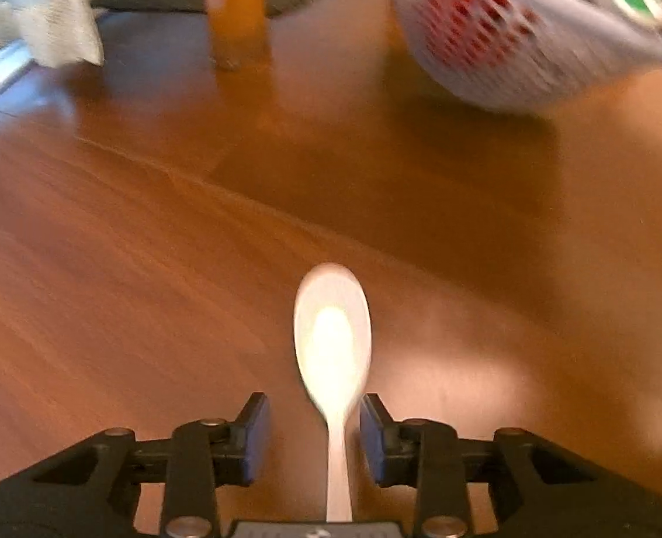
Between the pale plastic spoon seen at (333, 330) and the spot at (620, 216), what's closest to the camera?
the pale plastic spoon seen at (333, 330)
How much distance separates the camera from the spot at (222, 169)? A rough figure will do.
about 28 cm
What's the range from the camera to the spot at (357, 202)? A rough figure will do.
about 26 cm
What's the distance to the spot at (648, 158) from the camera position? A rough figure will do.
about 30 cm
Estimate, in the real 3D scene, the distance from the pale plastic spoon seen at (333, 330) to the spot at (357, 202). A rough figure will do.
about 9 cm
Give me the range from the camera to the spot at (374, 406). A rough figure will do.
about 13 cm
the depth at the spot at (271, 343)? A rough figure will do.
about 21 cm
